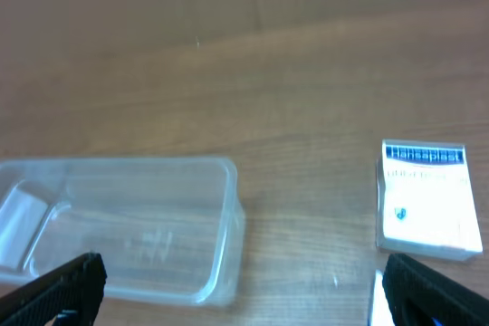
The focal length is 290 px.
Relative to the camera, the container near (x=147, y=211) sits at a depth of 39 cm.
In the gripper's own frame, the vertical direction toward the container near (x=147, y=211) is down.
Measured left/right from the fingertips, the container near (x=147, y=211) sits 13 cm to the left.
